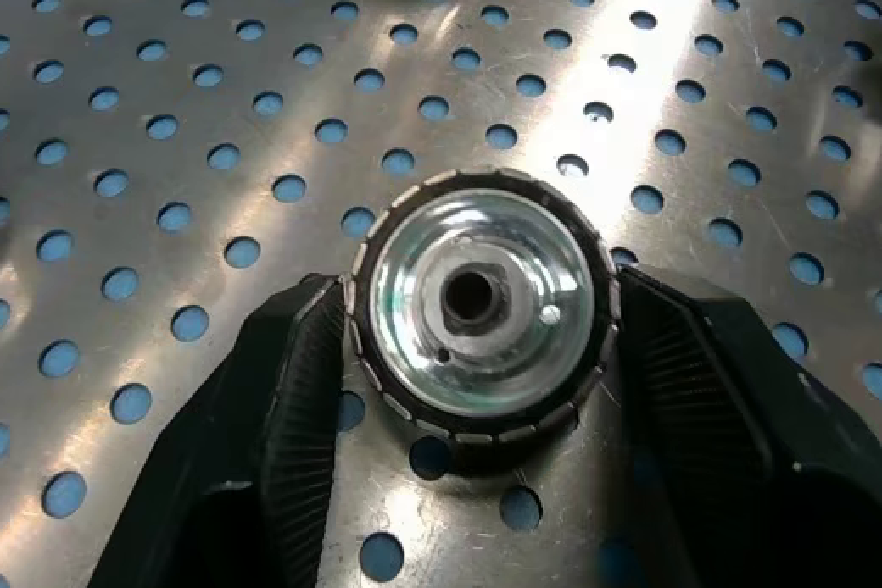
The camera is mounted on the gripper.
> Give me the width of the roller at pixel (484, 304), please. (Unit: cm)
About 4.1 centimeters across.
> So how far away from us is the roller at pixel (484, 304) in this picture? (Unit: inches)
It's about 4.0 inches away.
